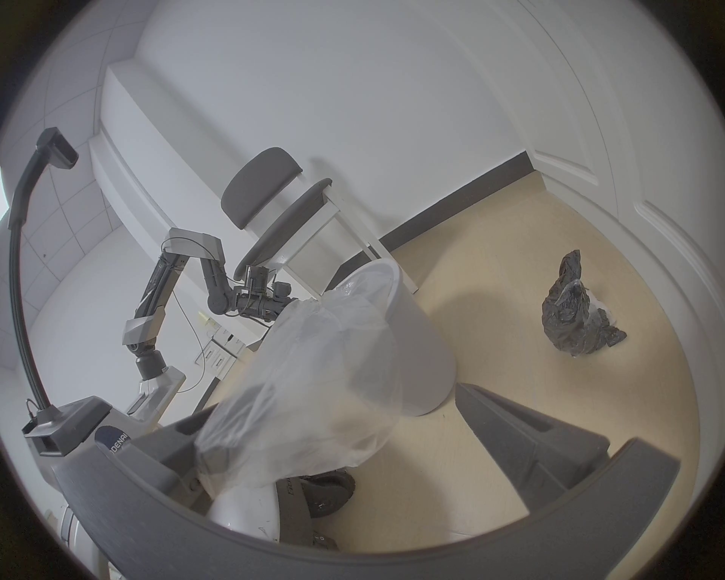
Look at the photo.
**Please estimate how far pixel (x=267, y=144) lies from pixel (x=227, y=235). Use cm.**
53.2 centimeters

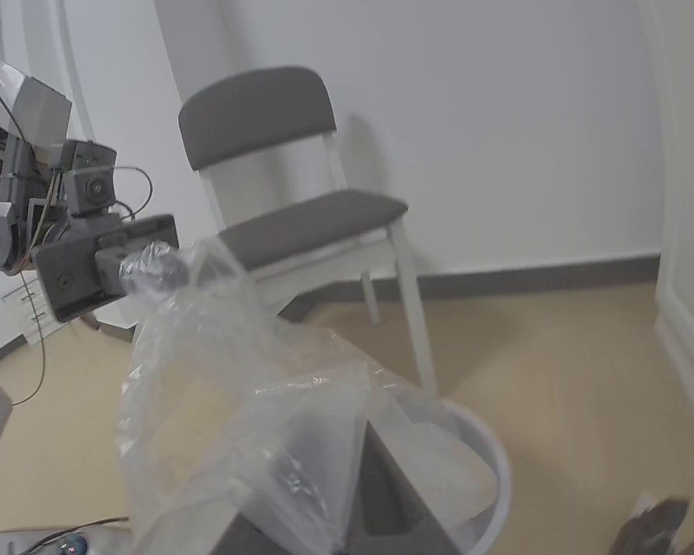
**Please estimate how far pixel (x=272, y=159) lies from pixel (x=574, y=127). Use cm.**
90.2 centimeters

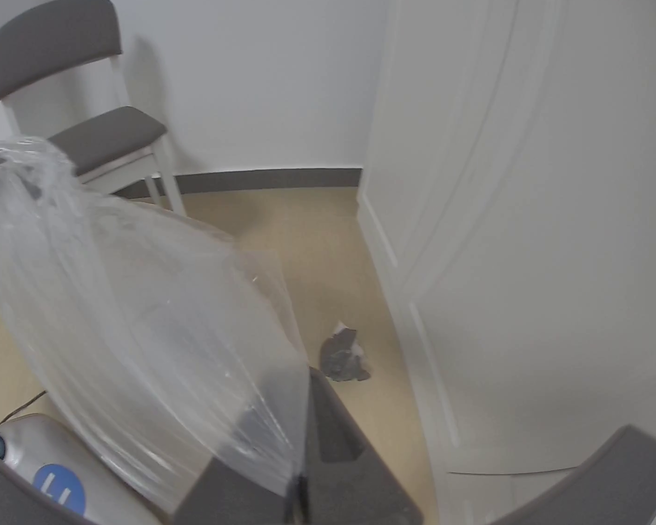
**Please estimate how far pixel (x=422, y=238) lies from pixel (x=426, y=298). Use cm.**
11.8 centimeters

